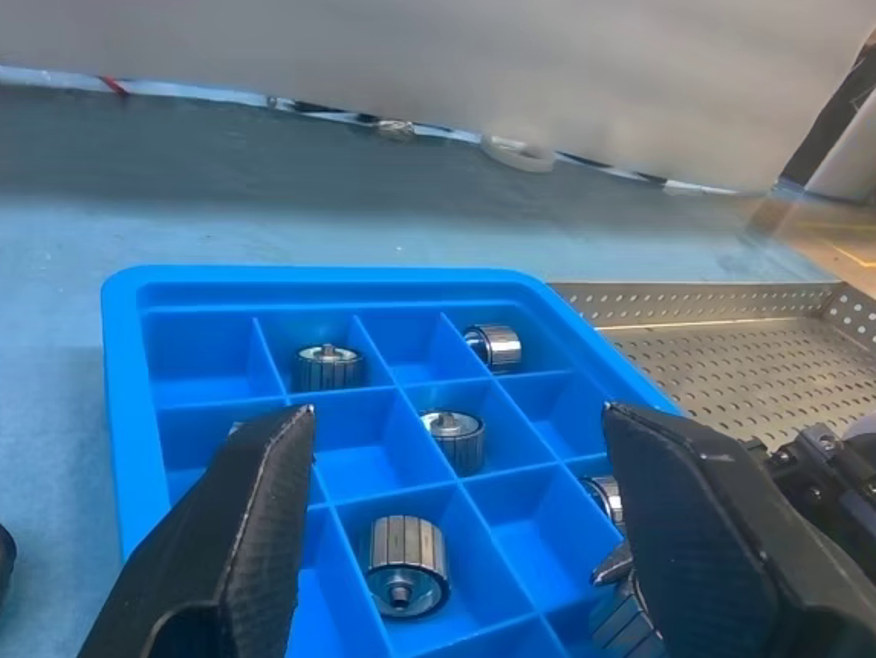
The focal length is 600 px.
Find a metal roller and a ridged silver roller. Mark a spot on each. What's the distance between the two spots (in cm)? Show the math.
Metal roller: at (459, 432), depth ≈ 26.8 cm
Ridged silver roller: at (404, 551), depth ≈ 20.4 cm
Difference across the image ≈ 4.3 cm
Depth difference = 26.8 − 20.4 = 6.4 cm
Total distance = √(difference across the image² + depth difference²) = √(4.3² + 6.4²) = 7.7 cm
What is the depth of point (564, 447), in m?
0.31
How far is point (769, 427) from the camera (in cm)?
39.0
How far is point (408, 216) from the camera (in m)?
0.51
